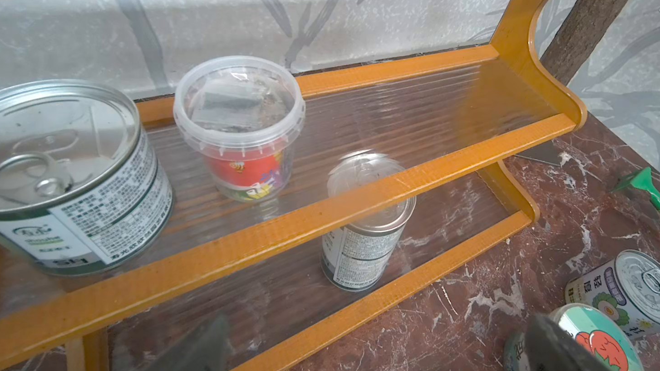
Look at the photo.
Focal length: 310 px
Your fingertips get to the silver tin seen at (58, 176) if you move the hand 0.135 m left, 0.023 m up and 0.051 m forward.
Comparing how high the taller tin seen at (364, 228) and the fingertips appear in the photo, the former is higher.
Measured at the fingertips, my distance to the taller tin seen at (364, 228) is 0.135 m.
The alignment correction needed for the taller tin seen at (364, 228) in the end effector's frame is 0.007 m left and 0.059 m down.
